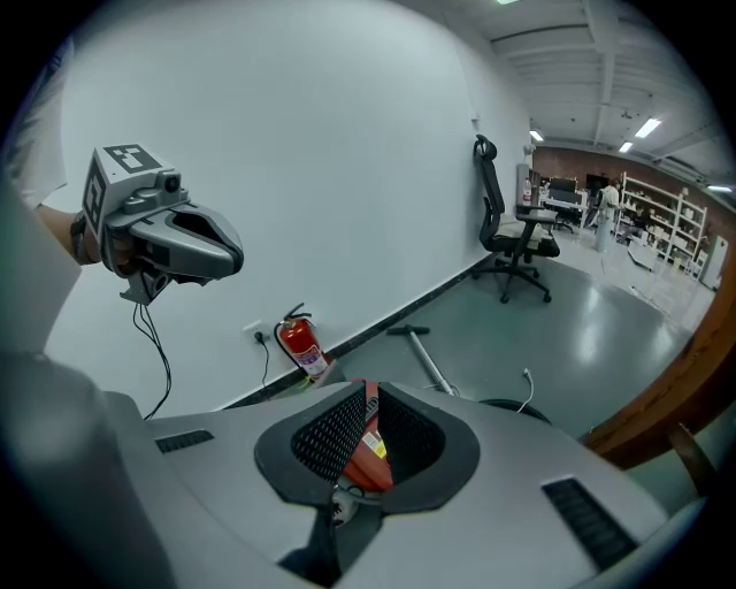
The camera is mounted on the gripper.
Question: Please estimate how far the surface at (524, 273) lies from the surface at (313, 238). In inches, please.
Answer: Approx. 60 in

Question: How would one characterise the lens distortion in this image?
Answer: The image displays strong wide-angle distortion, with curved lines and dark, rounded corners.

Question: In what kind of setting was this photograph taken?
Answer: An indoor office or workshop space.

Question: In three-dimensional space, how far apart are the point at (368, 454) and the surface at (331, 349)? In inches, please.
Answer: Approx. 29 in

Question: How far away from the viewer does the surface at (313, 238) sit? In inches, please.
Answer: Approx. 27 in

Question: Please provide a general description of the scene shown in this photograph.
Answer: A gripper with black, perforated jaws occupies the foreground, while a second grey gripper bearing black-and-white markers is held by a person at the left. Beyond them are a pale wall, a red fire extinguisher and a black office chair. In the background, a person stands near white shelving and desks.

